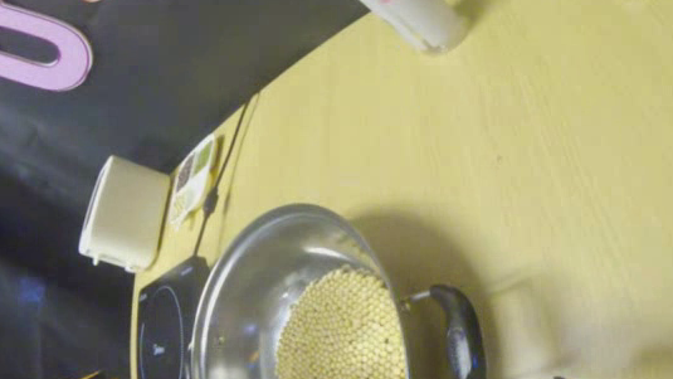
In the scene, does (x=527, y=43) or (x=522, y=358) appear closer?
(x=522, y=358)

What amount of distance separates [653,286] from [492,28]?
309 mm

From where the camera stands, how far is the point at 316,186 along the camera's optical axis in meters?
0.45

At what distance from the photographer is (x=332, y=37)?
582mm

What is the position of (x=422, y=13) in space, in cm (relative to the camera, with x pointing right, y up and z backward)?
(6.9, 18.8, -34.0)

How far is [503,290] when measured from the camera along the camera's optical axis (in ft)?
0.79

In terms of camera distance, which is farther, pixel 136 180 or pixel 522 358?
pixel 136 180

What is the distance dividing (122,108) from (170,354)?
0.49 meters

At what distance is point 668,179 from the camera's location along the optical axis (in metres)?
0.18

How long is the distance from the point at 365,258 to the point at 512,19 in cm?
29.2

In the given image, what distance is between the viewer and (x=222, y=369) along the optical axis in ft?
1.15

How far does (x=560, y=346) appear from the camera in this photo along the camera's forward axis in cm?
19.5

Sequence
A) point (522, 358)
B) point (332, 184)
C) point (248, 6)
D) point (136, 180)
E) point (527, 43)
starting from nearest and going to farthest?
point (522, 358), point (527, 43), point (332, 184), point (248, 6), point (136, 180)

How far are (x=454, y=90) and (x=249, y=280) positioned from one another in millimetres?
274

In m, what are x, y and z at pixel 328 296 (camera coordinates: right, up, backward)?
(-0.010, -0.109, -0.357)

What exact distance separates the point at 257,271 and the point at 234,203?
0.25 m

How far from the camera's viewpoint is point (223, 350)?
0.36 meters

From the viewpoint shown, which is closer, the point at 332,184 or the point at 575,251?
the point at 575,251

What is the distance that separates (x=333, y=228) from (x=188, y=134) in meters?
0.59

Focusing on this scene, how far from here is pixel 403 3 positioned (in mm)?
328

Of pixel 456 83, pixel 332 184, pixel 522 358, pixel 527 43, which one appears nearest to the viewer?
pixel 522 358

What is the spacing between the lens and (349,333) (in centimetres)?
32.3

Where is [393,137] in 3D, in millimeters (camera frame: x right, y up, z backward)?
(53, 57, -386)
